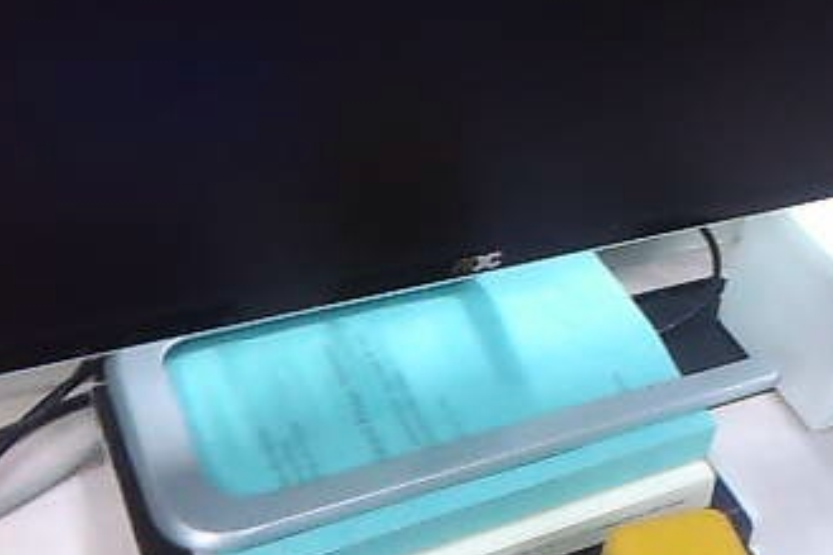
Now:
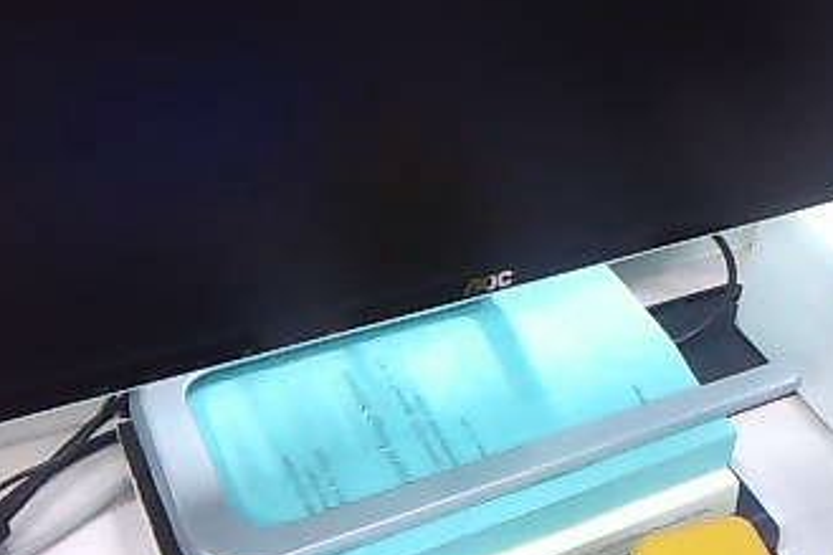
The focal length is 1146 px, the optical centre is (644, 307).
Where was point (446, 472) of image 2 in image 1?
[424, 451]
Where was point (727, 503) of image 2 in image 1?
[703, 495]
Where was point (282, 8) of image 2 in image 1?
out of view
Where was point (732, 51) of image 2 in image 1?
[732, 44]
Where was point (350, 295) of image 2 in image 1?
[336, 268]
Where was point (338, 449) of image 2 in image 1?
[314, 423]
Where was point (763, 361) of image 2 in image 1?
[744, 355]
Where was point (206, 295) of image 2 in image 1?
[190, 261]
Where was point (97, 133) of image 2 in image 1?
[88, 90]
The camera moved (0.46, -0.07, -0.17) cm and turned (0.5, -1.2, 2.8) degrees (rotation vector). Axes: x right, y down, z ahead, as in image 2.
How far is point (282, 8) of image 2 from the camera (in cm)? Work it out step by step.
In image 1: out of view, so can't triangulate
Estimated depth ≈ 37.7 cm
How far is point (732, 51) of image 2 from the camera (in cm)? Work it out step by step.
In image 1: (732, 44)
Lens distortion: small
With the camera's turn undone = (732, 44) rotated by (-0.5, 1.2, -2.8) degrees = (743, 49)
Disparity in x = 743 − 732 = 11 px
Pixels from centre = 743 − 644 = 99 px
Depth = (focal length × move right − pixels from centre × move ahead) ÷ disparity = (1146 × 0.46 − 99 × (-0.17)) ÷ 11 = (527.16 − (-16.83)) ÷ 11 = 543.99 ÷ 11 = 49.5 cm
